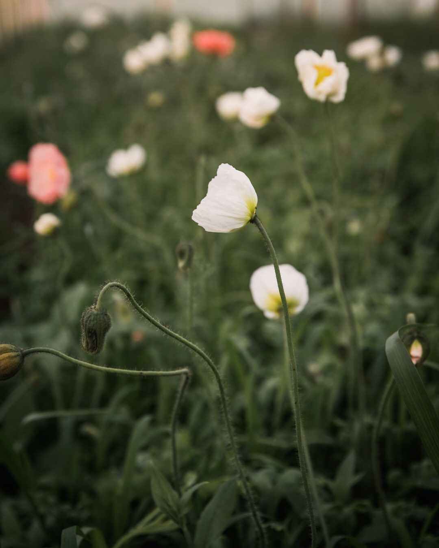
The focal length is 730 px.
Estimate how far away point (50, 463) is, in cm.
62.5
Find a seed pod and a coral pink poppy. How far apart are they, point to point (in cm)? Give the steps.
Seed pod: at (94, 329), depth ~ 39.8 cm
Coral pink poppy: at (48, 173), depth ~ 71.6 cm
Offset in the image plane ~ 16.3 cm
Depth offset = 71.6 - 39.8 = 31.8 cm
Total distance = sqrt(offset in the image plane**2 + depth offset**2) = sqrt(16.3**2 + 31.8**2) = 35.7 cm
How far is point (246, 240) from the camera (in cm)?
95.2
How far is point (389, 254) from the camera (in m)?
0.884
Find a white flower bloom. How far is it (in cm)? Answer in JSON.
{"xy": [227, 201], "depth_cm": 39.5}
